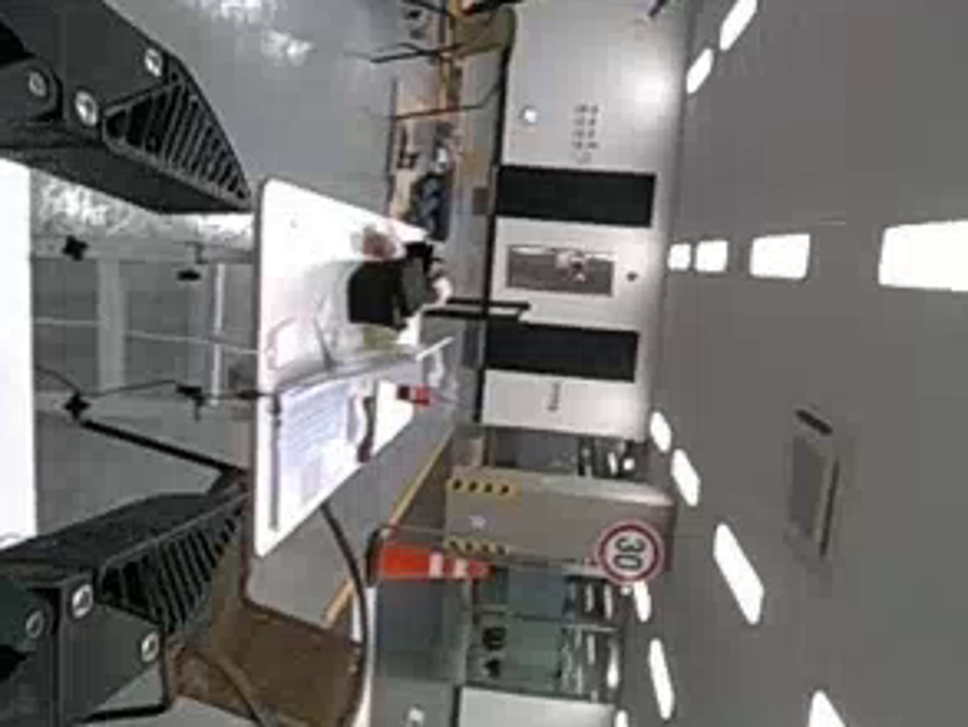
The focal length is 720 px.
Tell me how far it is between the traffic cone at pixel 408,563 and the round red-rimmed sign at pixel 632,543. (in feet) Digits only.
5.2
is the round red-rimmed sign over 2 ft wide
Yes or no?
no
